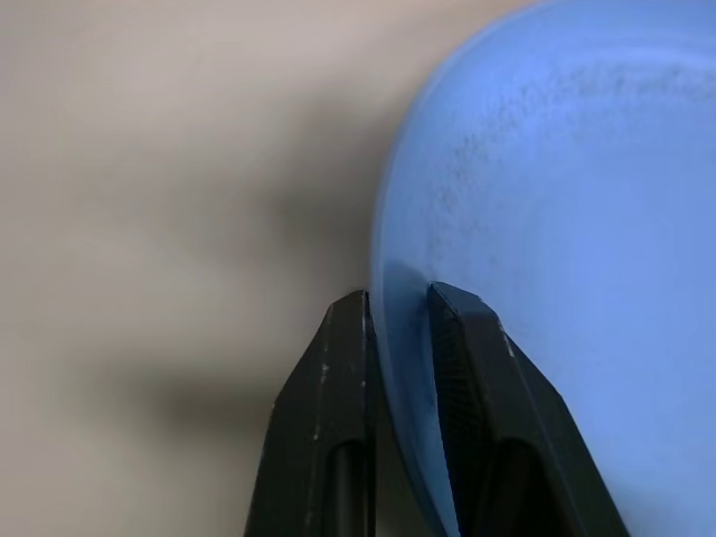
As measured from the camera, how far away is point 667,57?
13.8cm

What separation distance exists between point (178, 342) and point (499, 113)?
0.10m

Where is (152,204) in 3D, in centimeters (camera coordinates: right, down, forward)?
(-5.2, -1.6, 11.2)

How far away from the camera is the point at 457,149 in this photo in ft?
0.39

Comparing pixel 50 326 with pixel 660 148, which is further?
pixel 660 148

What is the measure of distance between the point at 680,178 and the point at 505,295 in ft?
0.24

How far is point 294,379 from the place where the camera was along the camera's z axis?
6.7 cm

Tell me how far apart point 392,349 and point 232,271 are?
0.04m

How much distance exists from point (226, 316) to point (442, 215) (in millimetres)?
59

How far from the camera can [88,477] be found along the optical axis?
88 mm

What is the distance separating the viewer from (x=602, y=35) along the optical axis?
0.13 meters

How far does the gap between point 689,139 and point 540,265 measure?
0.07 metres

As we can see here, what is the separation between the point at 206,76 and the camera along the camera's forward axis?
12.8 centimetres

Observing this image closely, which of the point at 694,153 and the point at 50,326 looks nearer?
the point at 50,326

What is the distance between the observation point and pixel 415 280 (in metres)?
0.10

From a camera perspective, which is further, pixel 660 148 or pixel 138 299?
pixel 660 148

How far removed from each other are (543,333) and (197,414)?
0.277 ft

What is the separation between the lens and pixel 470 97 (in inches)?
4.65

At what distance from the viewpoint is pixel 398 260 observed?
0.339 feet

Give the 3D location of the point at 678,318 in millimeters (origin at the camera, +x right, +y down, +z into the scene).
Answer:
(84, 14, 115)

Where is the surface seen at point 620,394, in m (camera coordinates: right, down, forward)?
(0.065, 0.032, 0.108)
